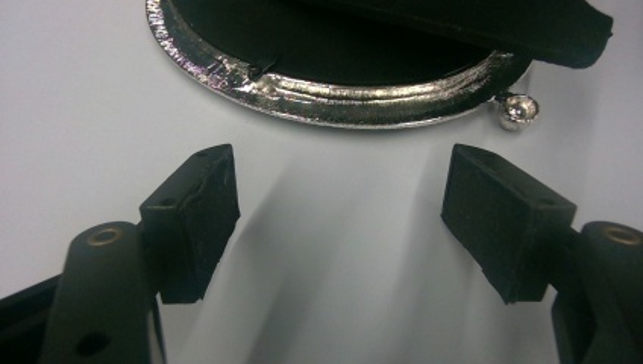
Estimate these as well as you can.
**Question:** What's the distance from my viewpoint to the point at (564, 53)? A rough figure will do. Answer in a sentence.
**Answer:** Along the camera's viewing axis, the point at (564, 53) is 10 cm out.

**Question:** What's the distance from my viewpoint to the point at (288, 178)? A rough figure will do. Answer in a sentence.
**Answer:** Along the camera's viewing axis, the point at (288, 178) is 12 cm out.

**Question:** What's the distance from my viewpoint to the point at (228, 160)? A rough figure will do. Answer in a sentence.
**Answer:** Along the camera's viewing axis, the point at (228, 160) is 9 cm out.

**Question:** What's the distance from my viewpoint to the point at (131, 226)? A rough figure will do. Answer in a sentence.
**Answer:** Along the camera's viewing axis, the point at (131, 226) is 7 cm out.

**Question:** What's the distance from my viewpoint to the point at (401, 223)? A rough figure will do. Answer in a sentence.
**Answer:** Along the camera's viewing axis, the point at (401, 223) is 11 cm out.

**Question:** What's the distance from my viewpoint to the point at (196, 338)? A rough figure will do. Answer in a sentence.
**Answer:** Along the camera's viewing axis, the point at (196, 338) is 10 cm out.

